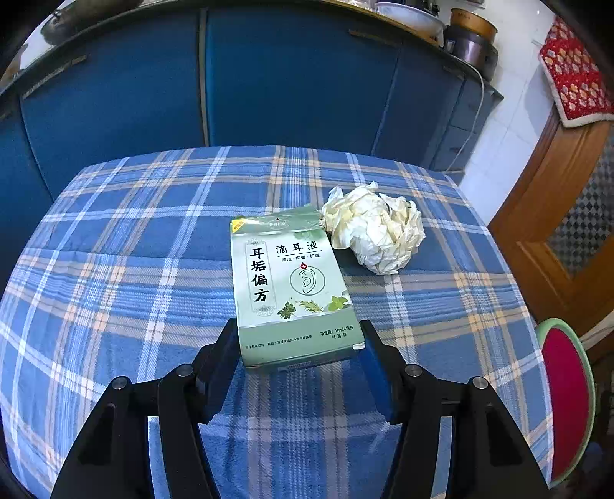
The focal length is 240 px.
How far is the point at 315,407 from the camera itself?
0.10m

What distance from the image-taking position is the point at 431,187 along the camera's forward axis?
0.25 meters

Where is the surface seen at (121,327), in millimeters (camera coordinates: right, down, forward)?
(-114, 41, 114)

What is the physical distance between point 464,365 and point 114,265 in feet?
0.86

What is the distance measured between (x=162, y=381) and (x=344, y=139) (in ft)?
2.10

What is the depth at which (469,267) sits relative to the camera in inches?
6.83

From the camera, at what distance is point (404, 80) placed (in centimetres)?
46.3

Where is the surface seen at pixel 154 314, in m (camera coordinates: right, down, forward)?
(-0.091, 0.032, 0.124)

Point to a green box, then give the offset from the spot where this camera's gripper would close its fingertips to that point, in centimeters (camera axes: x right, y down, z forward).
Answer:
[291, 291], offset (-0.5, -2.0, -1.6)

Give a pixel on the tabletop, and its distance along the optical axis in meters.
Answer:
[114,268], 0.138 meters

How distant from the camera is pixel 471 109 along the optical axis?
644 mm

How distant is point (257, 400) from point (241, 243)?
8.6 centimetres

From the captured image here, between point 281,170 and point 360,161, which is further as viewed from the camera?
point 360,161

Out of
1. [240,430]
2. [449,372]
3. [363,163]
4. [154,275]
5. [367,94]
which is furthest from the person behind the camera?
[367,94]

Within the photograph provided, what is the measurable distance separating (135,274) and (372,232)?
0.525ft

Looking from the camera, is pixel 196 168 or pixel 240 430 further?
pixel 196 168

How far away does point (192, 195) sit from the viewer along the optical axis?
193mm

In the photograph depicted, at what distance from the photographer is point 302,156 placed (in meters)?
0.25

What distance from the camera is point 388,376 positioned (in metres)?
0.07
